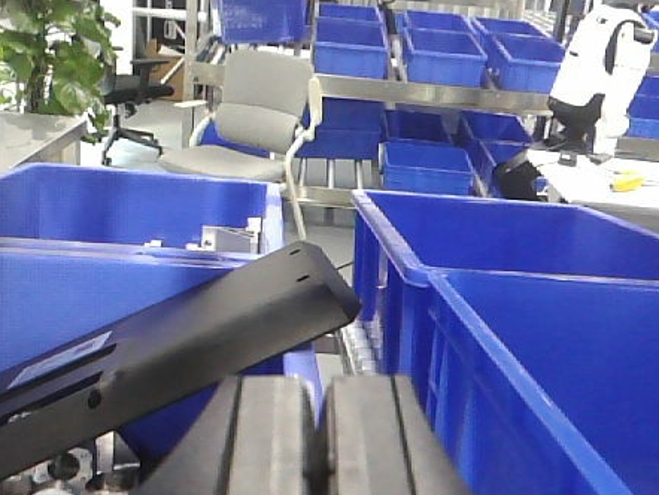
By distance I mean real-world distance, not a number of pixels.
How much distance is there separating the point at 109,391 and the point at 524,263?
0.724 metres

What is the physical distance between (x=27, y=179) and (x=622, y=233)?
73.4 cm

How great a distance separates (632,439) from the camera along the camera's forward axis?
69.9 cm

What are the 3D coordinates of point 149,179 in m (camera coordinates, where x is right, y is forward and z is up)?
(-0.232, 0.936, 0.087)

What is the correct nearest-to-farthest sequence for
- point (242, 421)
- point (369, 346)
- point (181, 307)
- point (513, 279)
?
point (242, 421) → point (181, 307) → point (513, 279) → point (369, 346)

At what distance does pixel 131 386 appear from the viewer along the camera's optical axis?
0.420 metres

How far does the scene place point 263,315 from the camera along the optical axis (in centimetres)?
43.9

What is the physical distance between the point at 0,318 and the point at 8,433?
0.591 ft

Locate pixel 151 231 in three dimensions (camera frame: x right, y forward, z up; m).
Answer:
(-0.232, 0.948, 0.020)

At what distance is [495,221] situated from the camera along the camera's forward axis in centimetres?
101.8

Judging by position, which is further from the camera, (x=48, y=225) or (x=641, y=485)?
(x=48, y=225)

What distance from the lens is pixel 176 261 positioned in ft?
1.874

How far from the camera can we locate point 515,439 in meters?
0.442

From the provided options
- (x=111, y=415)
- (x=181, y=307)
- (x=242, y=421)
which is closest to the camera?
(x=242, y=421)

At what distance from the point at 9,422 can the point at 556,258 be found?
0.761 metres

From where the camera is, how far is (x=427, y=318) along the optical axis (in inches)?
23.84

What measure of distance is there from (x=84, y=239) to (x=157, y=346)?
548mm

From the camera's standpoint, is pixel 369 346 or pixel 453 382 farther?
pixel 369 346

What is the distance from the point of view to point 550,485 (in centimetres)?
38.6

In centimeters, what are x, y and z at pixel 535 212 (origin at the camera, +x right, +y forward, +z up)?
(27.9, 100.9, 4.8)

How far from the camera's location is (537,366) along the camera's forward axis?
66.2 centimetres

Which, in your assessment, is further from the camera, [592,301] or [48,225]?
[48,225]
